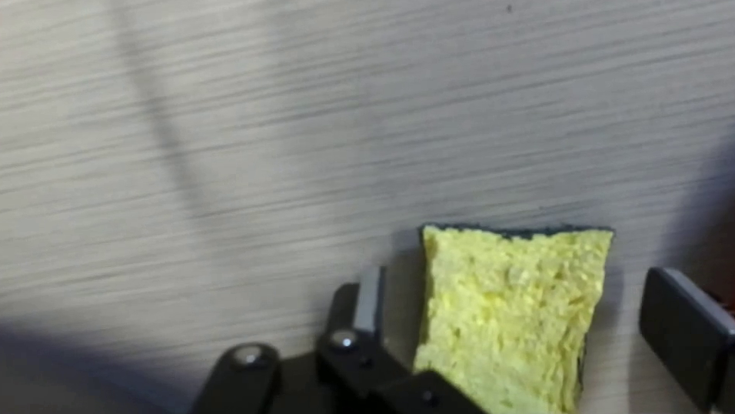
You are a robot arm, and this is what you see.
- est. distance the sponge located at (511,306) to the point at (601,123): 0.056 m
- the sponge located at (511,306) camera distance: 0.154 m
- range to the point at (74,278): 0.182 m
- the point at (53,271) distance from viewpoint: 0.182 m
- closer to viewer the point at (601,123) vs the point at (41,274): the point at (601,123)
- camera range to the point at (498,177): 0.158 m
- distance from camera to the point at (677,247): 0.162 m
